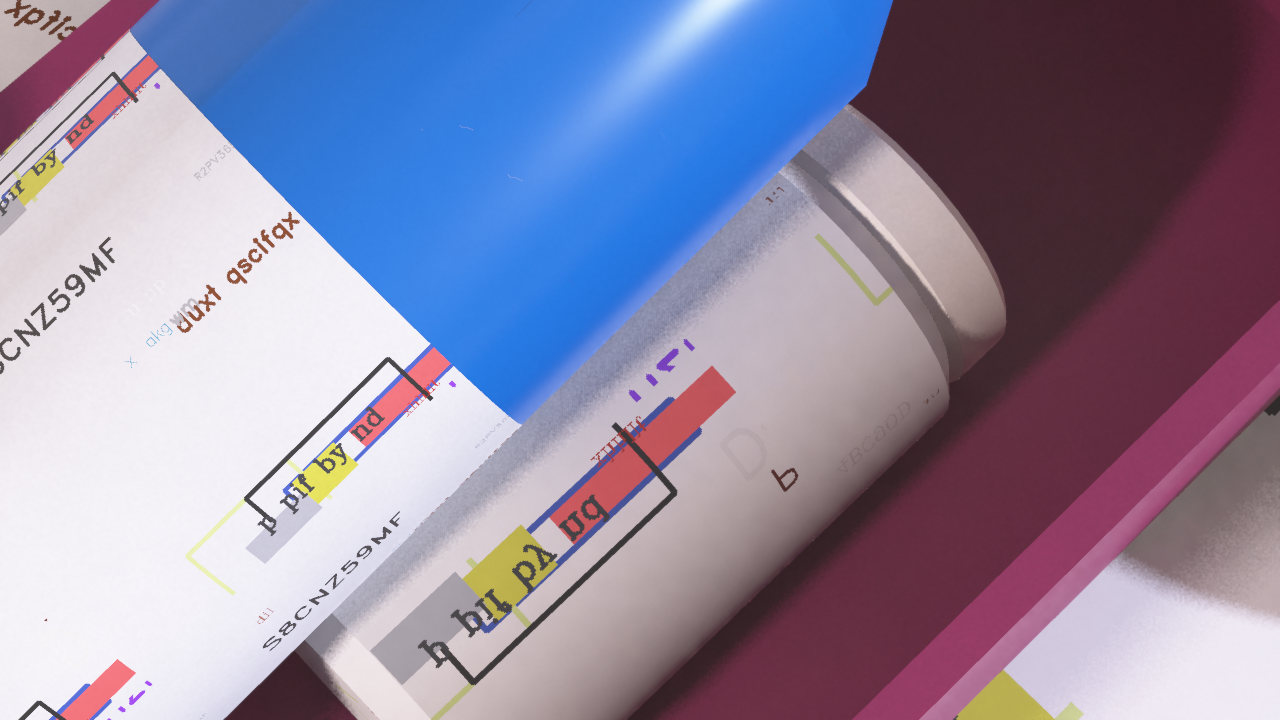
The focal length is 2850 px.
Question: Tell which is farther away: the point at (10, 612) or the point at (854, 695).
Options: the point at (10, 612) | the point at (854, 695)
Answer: the point at (854, 695)

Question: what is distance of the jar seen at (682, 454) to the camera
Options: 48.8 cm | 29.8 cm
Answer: 48.8 cm

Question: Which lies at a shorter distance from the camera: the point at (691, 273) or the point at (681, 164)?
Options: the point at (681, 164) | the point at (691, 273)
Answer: the point at (681, 164)

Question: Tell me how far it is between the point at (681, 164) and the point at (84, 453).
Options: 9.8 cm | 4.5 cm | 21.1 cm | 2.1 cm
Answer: 9.8 cm

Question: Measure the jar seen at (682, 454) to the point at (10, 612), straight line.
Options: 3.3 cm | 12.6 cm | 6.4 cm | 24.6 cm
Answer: 12.6 cm

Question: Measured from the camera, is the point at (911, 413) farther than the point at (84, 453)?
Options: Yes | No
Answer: Yes

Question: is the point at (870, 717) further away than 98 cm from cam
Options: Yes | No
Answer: No

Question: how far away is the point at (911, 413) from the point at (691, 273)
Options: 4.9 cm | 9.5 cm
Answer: 4.9 cm

